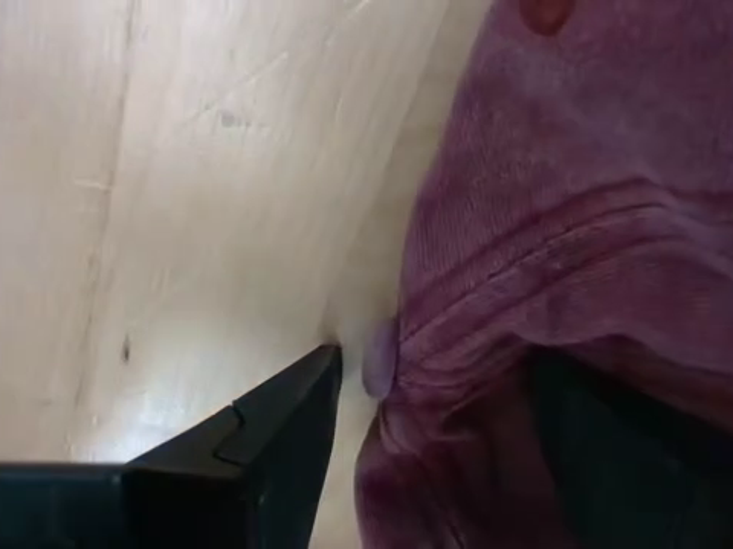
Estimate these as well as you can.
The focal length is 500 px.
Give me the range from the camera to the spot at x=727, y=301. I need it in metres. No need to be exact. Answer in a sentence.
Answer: The distance from the camera to the spot at x=727, y=301 is 0.07 metres.
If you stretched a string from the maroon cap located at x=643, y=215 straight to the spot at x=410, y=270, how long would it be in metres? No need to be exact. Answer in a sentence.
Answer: A straight line from the maroon cap located at x=643, y=215 to the spot at x=410, y=270 would be 0.04 metres long.
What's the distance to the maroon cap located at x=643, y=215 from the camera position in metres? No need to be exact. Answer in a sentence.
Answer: From the viewpoint of this photo, the maroon cap located at x=643, y=215 is 0.07 metres away.
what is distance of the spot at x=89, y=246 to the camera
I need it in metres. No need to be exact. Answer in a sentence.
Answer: Looking through the camera, the spot at x=89, y=246 is about 0.09 metres away.
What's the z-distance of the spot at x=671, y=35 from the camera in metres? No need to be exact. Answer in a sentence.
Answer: The spot at x=671, y=35 sits 0.07 metres from the camera.
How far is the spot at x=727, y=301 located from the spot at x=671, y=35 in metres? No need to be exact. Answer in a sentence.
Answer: A straight line from the spot at x=727, y=301 to the spot at x=671, y=35 would be 0.04 metres long.
